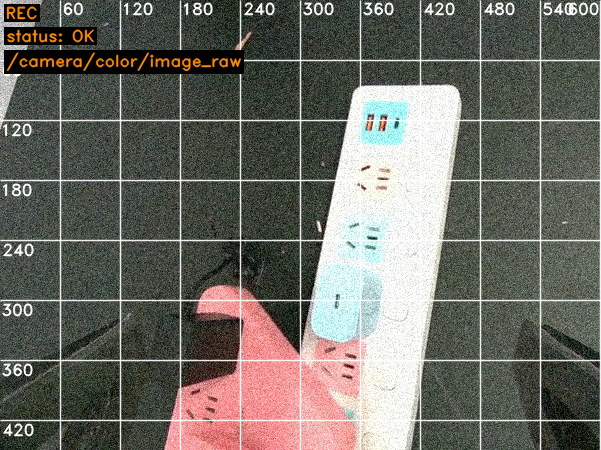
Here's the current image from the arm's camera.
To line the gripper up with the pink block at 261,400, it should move 4.2 cm left and 13.5 cm down.
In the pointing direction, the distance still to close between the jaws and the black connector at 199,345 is 9.1 cm.
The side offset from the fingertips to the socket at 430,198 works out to 6.3 cm right.
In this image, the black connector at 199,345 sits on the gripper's left.
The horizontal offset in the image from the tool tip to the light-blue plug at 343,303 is 0.6 cm right.
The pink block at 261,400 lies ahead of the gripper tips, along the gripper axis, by 9.2 cm.
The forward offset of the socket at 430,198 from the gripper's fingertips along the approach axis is 17.0 cm.
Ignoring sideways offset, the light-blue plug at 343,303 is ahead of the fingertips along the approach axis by 10.6 cm.
